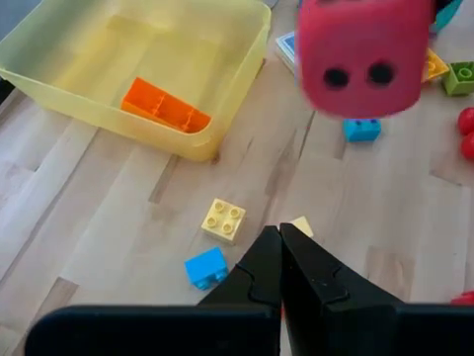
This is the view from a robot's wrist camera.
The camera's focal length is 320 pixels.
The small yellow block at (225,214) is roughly 3.1 cm across.
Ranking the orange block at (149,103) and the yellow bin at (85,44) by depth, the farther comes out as the yellow bin.
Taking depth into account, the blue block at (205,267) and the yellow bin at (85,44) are 34.7 cm apart.
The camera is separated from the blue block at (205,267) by 26.4 cm.
